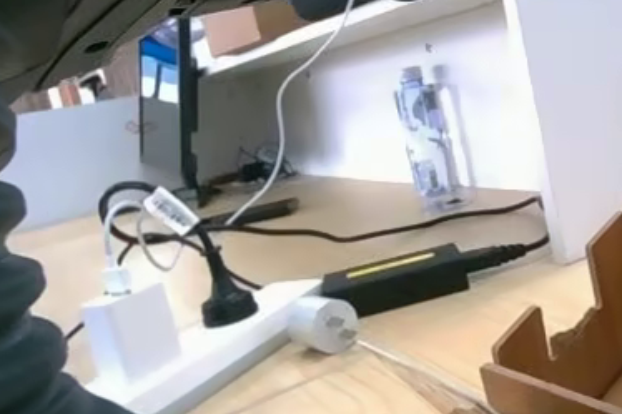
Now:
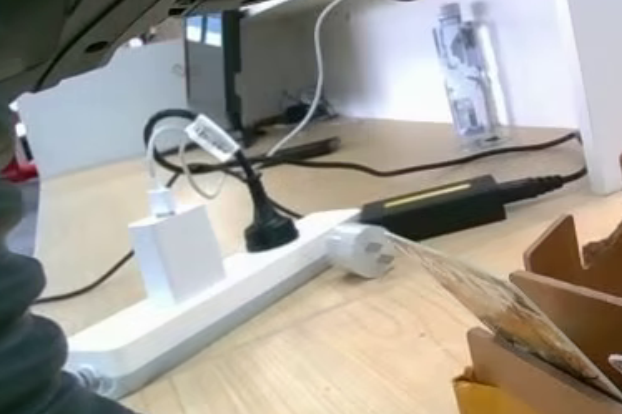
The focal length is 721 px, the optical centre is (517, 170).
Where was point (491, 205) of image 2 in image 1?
[454, 275]
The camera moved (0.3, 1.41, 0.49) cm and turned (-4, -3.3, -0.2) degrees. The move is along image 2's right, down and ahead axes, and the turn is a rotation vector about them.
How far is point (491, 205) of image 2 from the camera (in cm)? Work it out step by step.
In image 1: (454, 275)
Lens distortion: small
Without the rotation = (454, 275) rotated by (4, 3.3, 0.2) degrees = (496, 224)
Parallax in y = 224 - 205 = 19 px
Pixels from centre = 224 - 170 = 54 px
Depth = (focal length * move down - pixels from centre * move ahead) / parallax = (721 * 1.41 - 54 * 0.49) / 19 = (1016.61 - 26.46) / 19 = 990.15 / 19 = 52.1 cm
